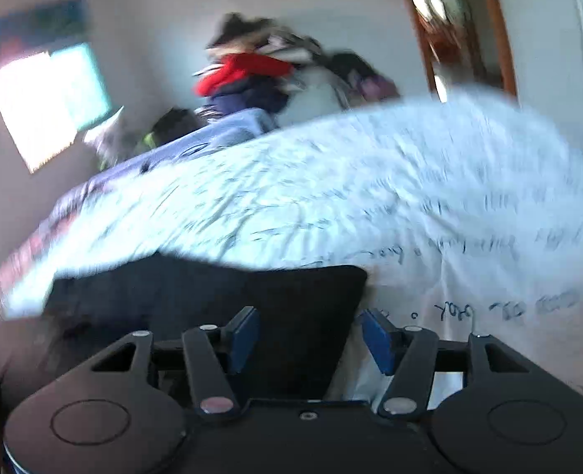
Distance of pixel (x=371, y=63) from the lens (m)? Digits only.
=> 2.07
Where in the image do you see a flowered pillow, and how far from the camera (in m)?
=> Can't see any flowered pillow.
